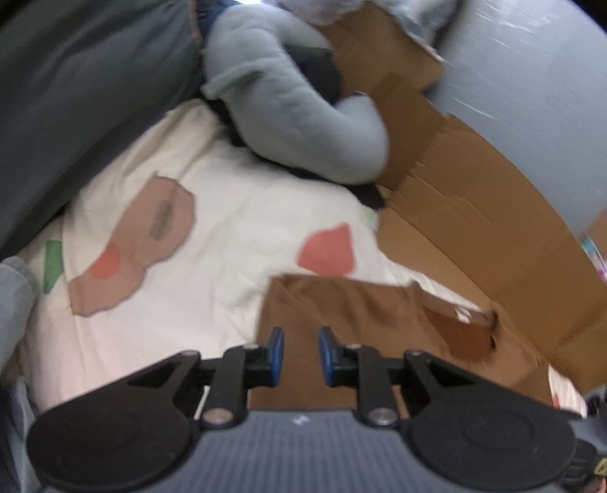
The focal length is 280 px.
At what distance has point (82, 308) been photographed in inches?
6.98

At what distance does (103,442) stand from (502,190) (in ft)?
1.777

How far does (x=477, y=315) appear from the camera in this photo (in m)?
0.365

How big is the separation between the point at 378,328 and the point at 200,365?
0.220 metres

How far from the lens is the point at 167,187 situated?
0.233 metres

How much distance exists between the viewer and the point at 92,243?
0.211m

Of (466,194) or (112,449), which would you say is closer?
(112,449)

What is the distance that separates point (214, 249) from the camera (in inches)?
9.19

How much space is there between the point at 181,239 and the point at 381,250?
304mm

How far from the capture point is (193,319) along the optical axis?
21.4 cm

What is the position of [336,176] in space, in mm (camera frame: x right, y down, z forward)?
(40, -101, 301)

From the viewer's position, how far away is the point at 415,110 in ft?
1.266

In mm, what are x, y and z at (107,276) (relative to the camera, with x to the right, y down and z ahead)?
(-172, 9, 207)

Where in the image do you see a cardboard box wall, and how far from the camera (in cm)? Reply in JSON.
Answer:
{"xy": [474, 228], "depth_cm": 44.1}

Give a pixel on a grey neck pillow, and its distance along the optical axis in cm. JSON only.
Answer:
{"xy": [288, 114], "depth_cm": 23.0}

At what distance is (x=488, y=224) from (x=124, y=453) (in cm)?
54.8

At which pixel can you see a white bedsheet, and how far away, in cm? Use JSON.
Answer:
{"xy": [228, 190], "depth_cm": 25.1}

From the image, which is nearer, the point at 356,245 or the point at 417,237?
the point at 356,245

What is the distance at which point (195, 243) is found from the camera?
231 millimetres

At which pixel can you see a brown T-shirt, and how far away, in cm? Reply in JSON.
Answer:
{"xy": [360, 315], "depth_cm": 26.7}

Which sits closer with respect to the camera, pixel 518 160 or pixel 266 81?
pixel 266 81
